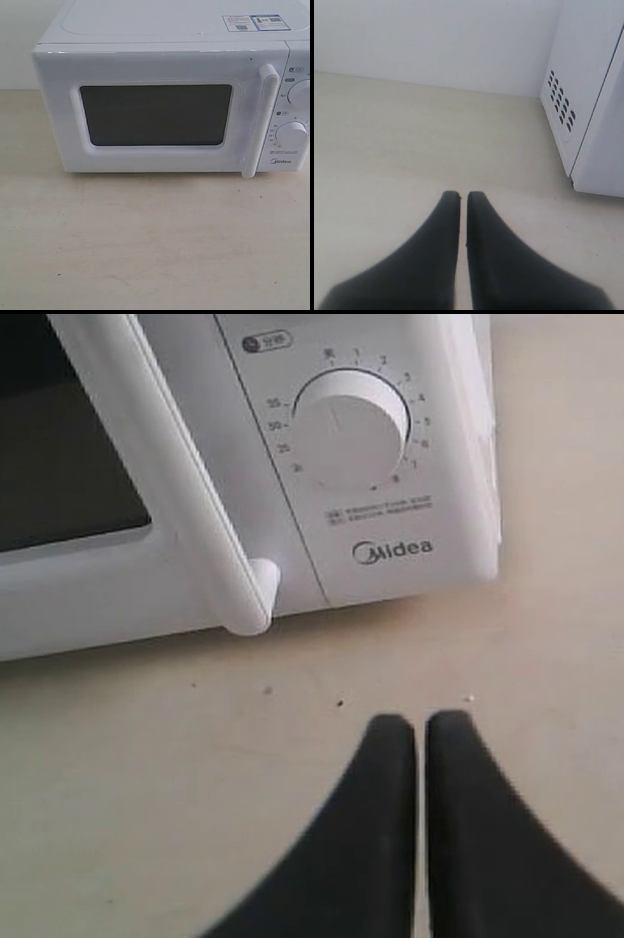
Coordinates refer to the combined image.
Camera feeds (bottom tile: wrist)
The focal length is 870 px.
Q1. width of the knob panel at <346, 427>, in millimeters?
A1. The breadth of the knob panel at <346, 427> is about 44 millimeters.

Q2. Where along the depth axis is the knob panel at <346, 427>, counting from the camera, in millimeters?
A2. Relative to the camera, the knob panel at <346, 427> sits at a depth of 329 millimeters.

